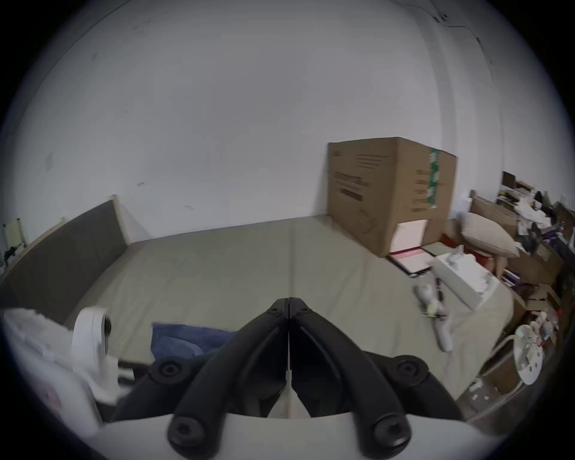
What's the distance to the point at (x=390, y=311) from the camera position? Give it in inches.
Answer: Roughly 15.6 inches.
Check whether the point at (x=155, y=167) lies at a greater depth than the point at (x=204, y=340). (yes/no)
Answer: Yes
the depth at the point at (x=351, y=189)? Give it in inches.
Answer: The depth is 32.6 inches.
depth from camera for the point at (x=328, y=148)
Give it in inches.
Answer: Approximately 38.9 inches.
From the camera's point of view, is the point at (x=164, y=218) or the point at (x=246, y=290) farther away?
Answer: The point at (x=164, y=218) is more distant.
